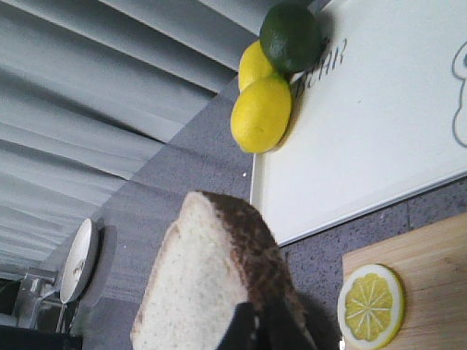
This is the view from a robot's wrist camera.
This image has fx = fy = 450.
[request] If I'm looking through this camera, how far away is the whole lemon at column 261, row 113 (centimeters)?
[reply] 48.0 cm
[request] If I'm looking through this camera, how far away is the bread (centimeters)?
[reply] 14.8 cm
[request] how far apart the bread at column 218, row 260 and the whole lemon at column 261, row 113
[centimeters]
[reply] 35.3 cm
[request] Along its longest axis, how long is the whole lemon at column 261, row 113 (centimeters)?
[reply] 8.9 cm
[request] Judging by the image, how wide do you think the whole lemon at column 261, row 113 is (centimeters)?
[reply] 6.1 cm
